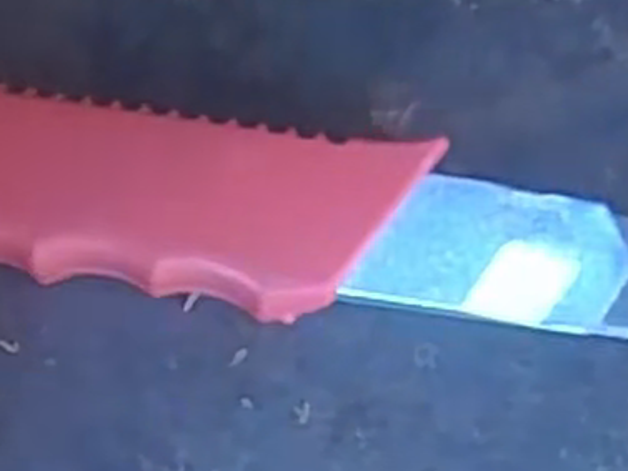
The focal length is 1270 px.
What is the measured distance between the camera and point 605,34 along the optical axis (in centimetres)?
20.9

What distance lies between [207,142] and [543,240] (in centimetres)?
5.0

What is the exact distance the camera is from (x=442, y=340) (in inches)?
7.52

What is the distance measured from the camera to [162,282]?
17.7 centimetres

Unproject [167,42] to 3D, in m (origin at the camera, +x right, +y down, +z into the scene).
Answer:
(-0.023, -0.031, 0.200)

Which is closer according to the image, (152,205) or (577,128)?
(152,205)

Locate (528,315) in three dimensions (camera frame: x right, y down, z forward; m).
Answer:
(0.030, 0.011, 0.185)

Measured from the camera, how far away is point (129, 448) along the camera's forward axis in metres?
0.18

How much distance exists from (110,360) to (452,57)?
72 mm

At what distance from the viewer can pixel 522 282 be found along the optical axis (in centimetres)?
18.5

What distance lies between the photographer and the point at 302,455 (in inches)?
7.30

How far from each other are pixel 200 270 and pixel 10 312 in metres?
0.03

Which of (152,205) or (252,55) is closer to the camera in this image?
(152,205)

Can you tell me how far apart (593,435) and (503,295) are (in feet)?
0.09

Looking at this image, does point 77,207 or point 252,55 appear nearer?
point 77,207

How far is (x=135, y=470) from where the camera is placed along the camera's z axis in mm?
181

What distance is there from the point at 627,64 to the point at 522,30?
0.02 metres

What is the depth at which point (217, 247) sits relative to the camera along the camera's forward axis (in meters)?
0.17

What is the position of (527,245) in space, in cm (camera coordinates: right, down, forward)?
(3.0, 0.1, 18.6)

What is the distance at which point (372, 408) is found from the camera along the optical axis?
0.19 metres
